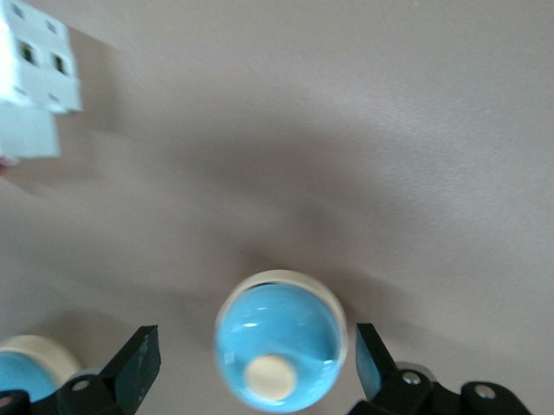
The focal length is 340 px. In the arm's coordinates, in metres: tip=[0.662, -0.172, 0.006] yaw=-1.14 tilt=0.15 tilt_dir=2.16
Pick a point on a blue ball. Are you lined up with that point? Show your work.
Blue ball: pixel (279, 348)
Spot straight below the gripper: (256, 330)
Error right in the image ≈ 0.015 m
Error up in the image ≈ 0.005 m (as if seen from straight overhead; perspective puts the point's pixel below the landing spot)
Image right, in the arm's axes = (cos(yaw), sin(yaw)) = (cos(-1.14), sin(-1.14)) = (0.418, -0.909)
Image up, in the arm's axes = (-sin(yaw), cos(yaw)) = (0.909, 0.418)
Move = error right × image right + error up × image up = 0.015 × (0.418, -0.909) + 0.005 × (0.909, 0.418) = (0.011, -0.012) m
Goal = tip + move = (0.662, -0.172) + (0.011, -0.012) = (0.673, -0.184) m
Distance to move = √(0.011² + (-0.012)²) = 0.016 m
Lined up (within 0.02 m)? 0.016 < 0.02, so yes
